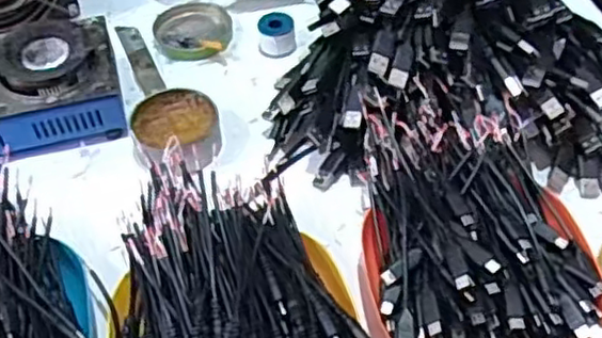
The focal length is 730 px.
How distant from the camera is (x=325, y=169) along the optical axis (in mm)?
525

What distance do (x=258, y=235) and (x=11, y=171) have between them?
6.83 inches

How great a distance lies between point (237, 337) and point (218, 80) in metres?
0.276

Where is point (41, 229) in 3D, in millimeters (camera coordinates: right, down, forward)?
(-165, 39, 467)

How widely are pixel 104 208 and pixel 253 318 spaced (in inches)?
7.26

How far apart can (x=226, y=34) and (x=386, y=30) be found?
0.178 meters

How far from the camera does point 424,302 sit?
39.4cm

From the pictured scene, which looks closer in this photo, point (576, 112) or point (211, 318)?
point (211, 318)

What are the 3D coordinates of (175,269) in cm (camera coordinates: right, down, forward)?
(-7.1, 5.7, 41.7)

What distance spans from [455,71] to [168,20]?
273 millimetres

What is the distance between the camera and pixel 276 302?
40.5 centimetres

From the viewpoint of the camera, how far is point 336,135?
54.1cm

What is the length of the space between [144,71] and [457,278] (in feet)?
1.124

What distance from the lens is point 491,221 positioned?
0.423 metres

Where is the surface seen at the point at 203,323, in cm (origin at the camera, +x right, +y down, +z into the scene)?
(-5.2, 8.3, 38.9)

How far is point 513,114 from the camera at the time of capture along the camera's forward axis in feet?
1.595

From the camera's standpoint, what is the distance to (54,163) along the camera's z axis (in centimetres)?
53.9

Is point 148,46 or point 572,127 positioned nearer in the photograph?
point 572,127

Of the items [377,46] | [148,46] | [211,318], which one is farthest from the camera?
[148,46]

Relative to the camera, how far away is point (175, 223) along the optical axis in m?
0.431

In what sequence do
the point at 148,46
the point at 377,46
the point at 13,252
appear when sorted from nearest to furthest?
the point at 13,252 < the point at 377,46 < the point at 148,46

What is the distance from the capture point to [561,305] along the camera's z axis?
1.280ft

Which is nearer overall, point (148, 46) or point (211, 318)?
point (211, 318)
